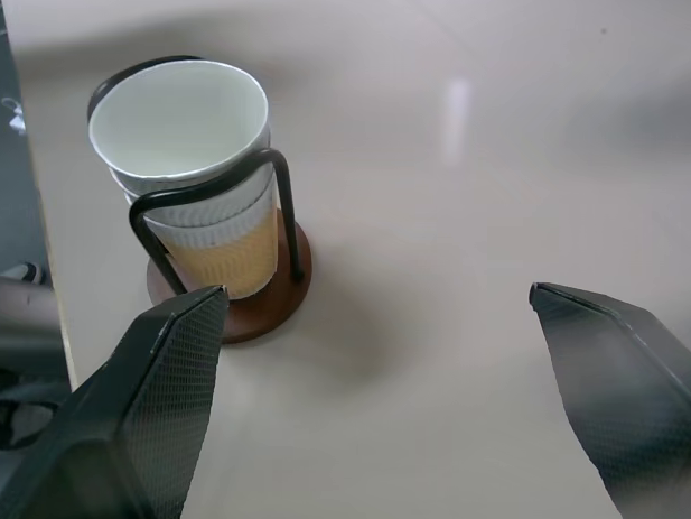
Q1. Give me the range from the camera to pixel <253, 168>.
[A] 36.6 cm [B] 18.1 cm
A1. B

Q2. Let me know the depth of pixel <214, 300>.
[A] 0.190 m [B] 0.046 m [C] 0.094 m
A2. C

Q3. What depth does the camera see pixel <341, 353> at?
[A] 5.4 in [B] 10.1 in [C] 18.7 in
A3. B

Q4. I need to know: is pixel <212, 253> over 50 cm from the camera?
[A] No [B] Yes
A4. A

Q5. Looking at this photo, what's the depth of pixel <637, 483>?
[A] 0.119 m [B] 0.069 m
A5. B

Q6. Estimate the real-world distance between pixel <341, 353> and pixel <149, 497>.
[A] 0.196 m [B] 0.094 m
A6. A

